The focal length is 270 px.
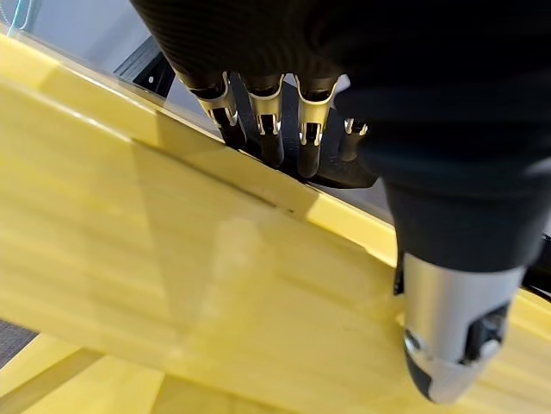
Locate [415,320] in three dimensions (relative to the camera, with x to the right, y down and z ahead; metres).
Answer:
(0.039, 0.028, 0.079)

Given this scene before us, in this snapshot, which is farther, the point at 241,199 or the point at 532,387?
the point at 532,387

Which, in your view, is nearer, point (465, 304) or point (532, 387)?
point (465, 304)

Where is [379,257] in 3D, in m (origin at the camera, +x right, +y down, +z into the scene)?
(0.036, 0.013, 0.099)

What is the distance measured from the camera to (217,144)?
0.092m

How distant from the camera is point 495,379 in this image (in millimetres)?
122

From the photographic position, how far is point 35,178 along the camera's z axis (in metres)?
0.086

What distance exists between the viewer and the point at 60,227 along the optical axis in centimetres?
9.1

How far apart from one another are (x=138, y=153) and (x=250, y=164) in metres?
0.036

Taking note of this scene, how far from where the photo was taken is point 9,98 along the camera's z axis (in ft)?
0.258

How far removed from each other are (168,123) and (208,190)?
2.5 centimetres

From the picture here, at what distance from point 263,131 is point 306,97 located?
0.036m

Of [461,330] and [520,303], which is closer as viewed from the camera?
[461,330]

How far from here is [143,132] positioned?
0.286 ft

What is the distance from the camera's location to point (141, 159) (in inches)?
3.40

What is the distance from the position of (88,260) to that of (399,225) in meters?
0.103

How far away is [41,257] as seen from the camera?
3.72 inches

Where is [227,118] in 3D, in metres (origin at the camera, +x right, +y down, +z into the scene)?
(-0.028, -0.055, 0.143)

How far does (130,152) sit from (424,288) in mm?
95

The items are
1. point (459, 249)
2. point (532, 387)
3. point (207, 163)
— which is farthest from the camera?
point (532, 387)

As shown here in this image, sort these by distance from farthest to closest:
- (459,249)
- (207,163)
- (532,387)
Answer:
1. (532,387)
2. (207,163)
3. (459,249)

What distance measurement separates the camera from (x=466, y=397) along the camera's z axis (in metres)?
0.124

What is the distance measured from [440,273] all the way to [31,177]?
124 mm
